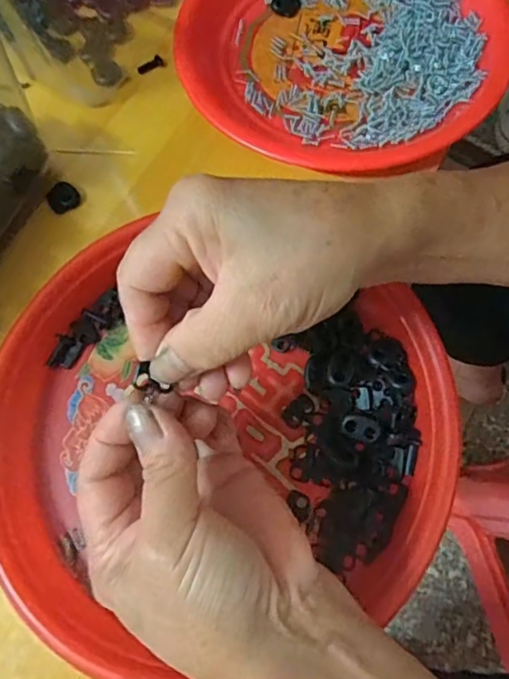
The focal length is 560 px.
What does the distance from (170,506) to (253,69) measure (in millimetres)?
305

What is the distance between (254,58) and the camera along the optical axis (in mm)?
381

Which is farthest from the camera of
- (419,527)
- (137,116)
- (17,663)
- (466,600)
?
(466,600)

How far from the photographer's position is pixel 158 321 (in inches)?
8.59

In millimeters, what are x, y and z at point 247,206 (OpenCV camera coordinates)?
(-2, -47, 193)

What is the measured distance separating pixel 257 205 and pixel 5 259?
22.5 centimetres

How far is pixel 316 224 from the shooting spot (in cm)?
18.9

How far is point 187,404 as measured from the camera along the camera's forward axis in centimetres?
23.8

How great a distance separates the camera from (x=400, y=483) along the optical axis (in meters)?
0.290

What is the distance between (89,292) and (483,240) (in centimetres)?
21.5

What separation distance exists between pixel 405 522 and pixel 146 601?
131mm

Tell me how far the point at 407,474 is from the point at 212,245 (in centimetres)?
16.7

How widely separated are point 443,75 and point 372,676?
13.59 inches

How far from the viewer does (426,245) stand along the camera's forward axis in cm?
22.3

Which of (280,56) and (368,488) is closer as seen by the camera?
(368,488)

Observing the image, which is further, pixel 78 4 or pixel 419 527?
pixel 78 4

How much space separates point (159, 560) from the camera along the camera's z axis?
0.660 ft

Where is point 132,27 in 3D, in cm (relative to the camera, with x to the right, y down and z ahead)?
(-9.3, -23.7, 40.6)

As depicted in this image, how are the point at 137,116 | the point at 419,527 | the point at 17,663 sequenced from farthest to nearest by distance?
the point at 137,116 > the point at 17,663 > the point at 419,527

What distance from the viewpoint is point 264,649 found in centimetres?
20.2

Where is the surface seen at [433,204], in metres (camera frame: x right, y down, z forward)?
(0.072, -0.055, 0.215)

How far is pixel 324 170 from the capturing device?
333 millimetres
